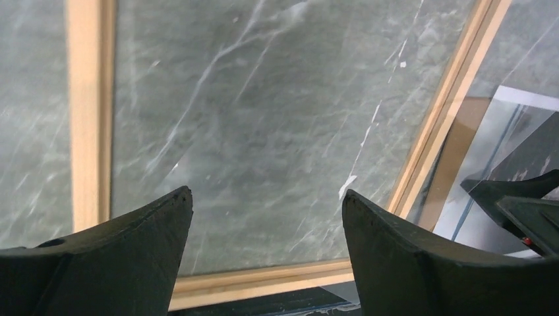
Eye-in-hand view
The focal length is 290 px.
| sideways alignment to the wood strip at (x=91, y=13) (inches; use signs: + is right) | -3.8 |
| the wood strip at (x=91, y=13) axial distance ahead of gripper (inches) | 3.0 |
